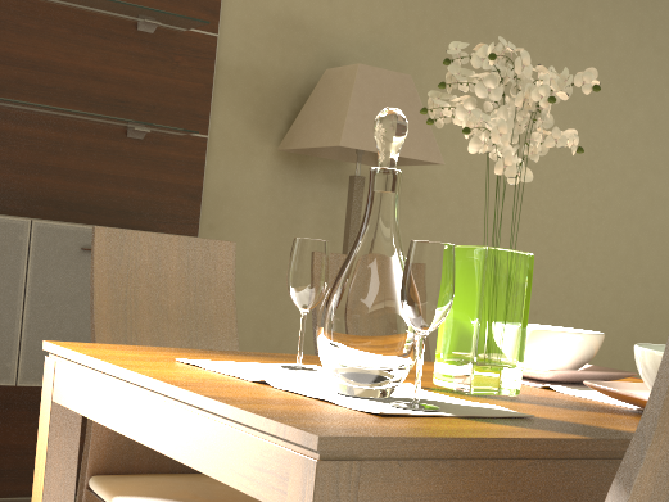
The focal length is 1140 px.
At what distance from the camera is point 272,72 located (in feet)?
15.7

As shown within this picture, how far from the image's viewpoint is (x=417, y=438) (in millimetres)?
1331

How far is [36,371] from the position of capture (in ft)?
12.9

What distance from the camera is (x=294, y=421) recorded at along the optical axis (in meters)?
1.36

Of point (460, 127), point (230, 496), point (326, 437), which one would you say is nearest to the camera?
point (326, 437)

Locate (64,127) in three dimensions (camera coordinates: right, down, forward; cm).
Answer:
(-100, -45, 430)

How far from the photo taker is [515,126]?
196 cm

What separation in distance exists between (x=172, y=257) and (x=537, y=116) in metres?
3.24

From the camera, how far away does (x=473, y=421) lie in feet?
5.03

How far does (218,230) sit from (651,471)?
11.8 ft

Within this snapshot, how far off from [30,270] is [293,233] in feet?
4.25

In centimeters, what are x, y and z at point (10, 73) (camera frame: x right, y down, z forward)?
(-116, -63, 419)

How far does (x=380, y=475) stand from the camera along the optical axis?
1313 mm

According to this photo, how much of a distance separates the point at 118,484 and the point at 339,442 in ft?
4.10

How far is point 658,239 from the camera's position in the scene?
6019 mm

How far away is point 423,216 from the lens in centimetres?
522

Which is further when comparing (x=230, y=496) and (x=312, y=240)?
(x=230, y=496)

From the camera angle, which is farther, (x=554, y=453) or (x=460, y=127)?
(x=460, y=127)

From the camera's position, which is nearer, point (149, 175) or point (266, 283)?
point (149, 175)

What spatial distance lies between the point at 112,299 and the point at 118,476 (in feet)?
1.30

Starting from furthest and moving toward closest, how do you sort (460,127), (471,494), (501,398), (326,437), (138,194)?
1. (460,127)
2. (138,194)
3. (501,398)
4. (471,494)
5. (326,437)

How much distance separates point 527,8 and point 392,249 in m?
4.09

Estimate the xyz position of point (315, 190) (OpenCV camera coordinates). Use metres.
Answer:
(-0.08, -0.26, 4.91)
